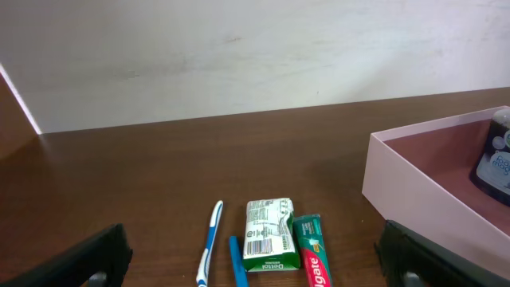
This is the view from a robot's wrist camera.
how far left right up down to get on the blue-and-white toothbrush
Slide 5.2 cm to the left and 15.7 cm down.

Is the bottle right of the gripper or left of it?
Hmm, right.

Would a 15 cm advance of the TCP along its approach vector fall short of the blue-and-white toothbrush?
no

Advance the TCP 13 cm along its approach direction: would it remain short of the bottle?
yes

